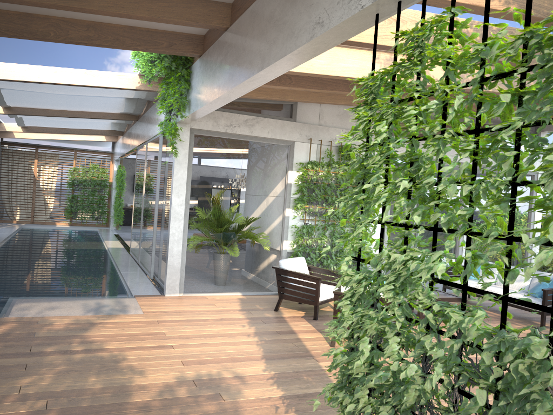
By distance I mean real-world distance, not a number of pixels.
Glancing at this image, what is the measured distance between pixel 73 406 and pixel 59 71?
6117mm

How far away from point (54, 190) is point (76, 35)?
15591 mm

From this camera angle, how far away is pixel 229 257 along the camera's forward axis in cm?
790

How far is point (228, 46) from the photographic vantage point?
16.5ft

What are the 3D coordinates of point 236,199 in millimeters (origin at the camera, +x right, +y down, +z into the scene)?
(-664, -129, 7905)

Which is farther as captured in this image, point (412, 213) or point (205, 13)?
point (205, 13)

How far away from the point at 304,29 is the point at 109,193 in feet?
58.9

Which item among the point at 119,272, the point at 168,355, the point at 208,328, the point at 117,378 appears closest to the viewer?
the point at 117,378

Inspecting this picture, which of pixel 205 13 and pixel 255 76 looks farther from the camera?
pixel 205 13

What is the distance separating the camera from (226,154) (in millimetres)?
7804

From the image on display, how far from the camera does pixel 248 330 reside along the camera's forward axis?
19.3 feet

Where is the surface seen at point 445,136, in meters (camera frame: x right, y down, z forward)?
(0.73, -0.30, 2.06)

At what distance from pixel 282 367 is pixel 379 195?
2.78 metres

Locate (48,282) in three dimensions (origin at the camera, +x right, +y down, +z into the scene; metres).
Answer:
(-3.95, 1.30, 8.31)

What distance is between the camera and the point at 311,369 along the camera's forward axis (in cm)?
468

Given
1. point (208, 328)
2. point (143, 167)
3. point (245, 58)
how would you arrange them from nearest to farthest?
point (245, 58), point (208, 328), point (143, 167)

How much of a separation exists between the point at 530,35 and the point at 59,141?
65.3ft

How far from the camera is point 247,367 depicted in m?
4.60

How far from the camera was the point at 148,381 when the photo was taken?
13.5 ft

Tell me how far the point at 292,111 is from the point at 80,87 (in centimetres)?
401

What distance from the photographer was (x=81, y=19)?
5.60 metres

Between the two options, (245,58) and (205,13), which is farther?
(205,13)

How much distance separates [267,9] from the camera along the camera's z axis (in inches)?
158
